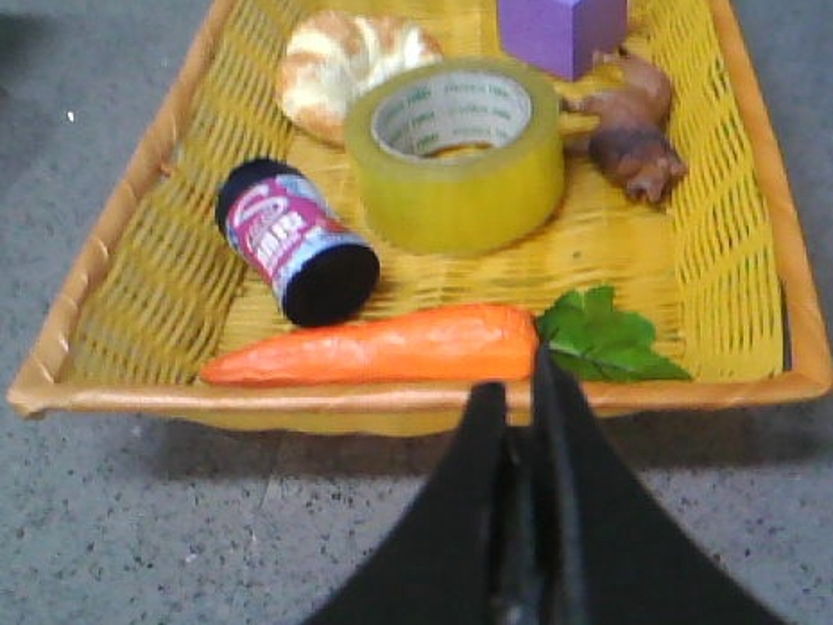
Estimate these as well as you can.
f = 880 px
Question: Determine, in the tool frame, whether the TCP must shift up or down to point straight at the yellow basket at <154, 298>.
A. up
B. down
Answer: B

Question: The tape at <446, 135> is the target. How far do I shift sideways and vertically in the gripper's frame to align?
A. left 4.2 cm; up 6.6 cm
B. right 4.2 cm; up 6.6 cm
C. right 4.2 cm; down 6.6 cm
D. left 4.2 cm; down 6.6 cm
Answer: D

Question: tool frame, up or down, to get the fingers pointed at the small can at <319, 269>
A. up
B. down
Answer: B

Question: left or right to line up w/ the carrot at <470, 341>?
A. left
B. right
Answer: A

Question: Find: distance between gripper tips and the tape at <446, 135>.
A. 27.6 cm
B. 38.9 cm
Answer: B

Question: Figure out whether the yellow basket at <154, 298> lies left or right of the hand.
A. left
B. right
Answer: A

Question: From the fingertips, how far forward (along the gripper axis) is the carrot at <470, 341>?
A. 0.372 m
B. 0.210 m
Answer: B

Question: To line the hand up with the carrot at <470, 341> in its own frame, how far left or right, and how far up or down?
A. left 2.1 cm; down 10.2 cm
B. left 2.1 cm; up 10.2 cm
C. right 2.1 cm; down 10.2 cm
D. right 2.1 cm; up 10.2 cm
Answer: A

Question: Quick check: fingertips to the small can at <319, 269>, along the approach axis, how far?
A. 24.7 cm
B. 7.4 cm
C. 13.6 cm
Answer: A

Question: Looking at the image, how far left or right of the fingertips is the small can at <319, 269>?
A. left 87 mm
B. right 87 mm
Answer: A

